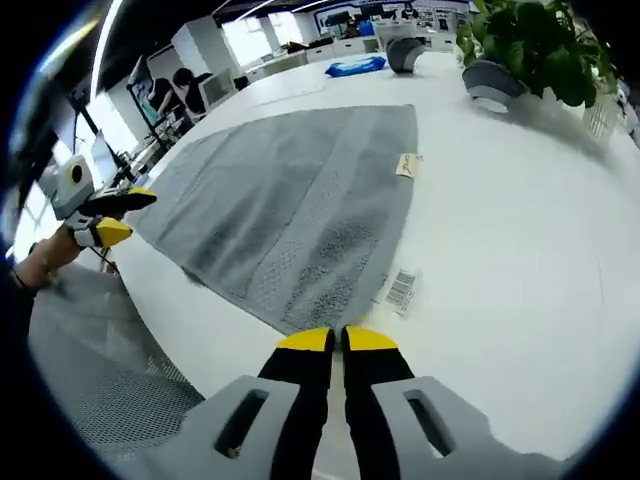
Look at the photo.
The estimated depth of point (x=469, y=142) from the camera is 8 inches.
The vector from point (x=229, y=377) to point (x=470, y=361) has a length of 7 inches.
The distance from the camera to point (x=329, y=269) minus the distance to point (x=338, y=320) comes out to 1 inch.
Seen from the camera, point (x=470, y=361) lies at a depth of 4 inches.
